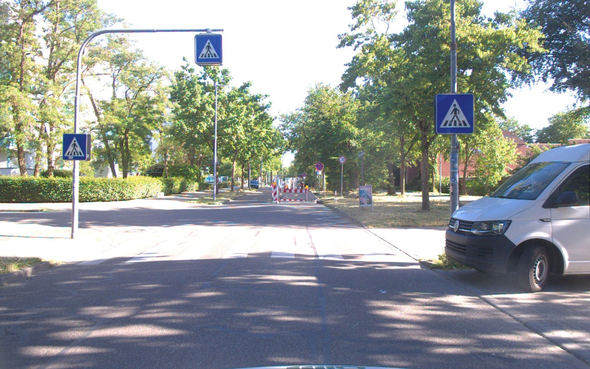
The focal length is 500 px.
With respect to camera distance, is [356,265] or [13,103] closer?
[356,265]

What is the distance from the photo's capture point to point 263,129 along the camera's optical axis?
187 ft

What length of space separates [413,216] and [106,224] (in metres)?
11.8

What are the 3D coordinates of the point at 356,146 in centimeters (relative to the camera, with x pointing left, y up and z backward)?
(-507, 299, -4462)

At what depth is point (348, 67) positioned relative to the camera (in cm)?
1885

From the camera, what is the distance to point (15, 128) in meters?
31.9

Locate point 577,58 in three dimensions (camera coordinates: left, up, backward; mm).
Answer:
(-12439, 5220, -22194)

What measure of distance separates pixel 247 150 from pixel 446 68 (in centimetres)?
4238

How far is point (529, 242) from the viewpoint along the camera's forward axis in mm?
7302

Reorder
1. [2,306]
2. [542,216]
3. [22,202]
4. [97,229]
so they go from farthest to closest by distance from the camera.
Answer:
[22,202] → [97,229] → [542,216] → [2,306]

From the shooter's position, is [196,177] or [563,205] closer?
[563,205]

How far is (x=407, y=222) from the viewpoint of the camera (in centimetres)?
1753

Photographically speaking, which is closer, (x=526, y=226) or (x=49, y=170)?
(x=526, y=226)

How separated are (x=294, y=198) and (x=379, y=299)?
1196 inches

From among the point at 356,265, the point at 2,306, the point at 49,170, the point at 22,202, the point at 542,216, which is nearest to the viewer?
the point at 2,306

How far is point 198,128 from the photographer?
41014mm

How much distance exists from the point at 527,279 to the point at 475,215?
1.13 m

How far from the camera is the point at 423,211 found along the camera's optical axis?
2066cm

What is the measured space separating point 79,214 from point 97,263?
49.3ft

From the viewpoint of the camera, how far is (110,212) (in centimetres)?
2510

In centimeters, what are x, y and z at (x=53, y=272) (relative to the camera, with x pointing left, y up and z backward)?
(458, -162, -923)

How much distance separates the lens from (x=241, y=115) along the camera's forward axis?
139 feet

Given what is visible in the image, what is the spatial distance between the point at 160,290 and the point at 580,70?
23.2 m
